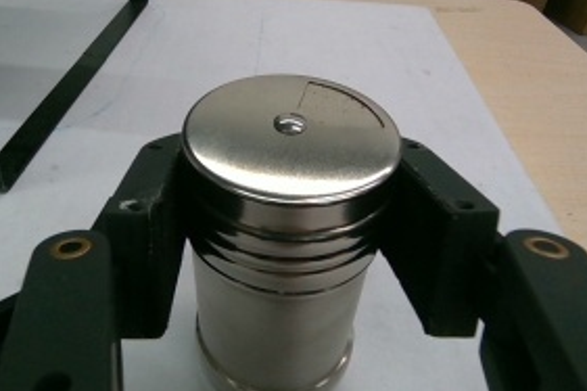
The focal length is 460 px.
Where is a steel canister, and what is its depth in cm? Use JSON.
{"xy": [291, 143], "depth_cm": 7.7}
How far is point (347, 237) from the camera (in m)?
0.07
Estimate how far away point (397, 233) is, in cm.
8.5
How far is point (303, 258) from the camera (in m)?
0.07
